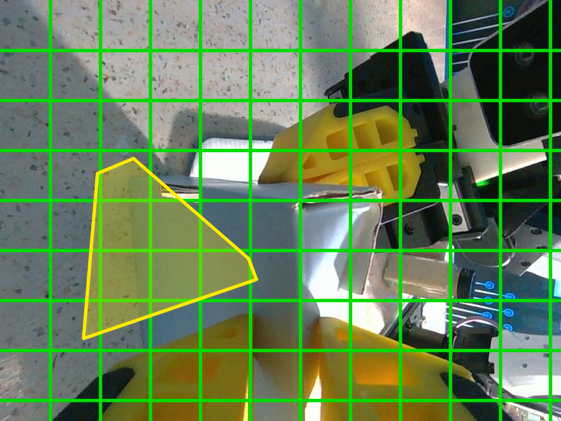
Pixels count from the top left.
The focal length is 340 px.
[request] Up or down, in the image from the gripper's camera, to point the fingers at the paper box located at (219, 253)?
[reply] Up
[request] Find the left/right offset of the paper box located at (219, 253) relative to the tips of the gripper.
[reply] Left 2 cm
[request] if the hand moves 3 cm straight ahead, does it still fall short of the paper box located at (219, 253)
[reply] No
